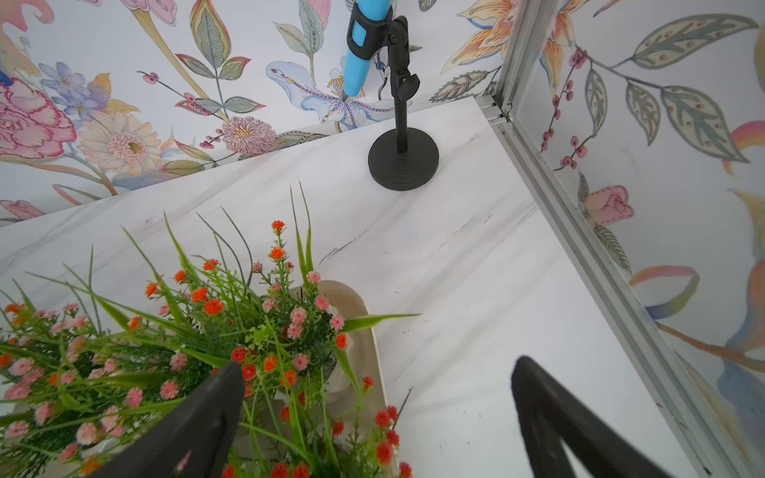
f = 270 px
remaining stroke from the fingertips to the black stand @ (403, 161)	0.35m.
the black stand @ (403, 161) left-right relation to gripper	Right.
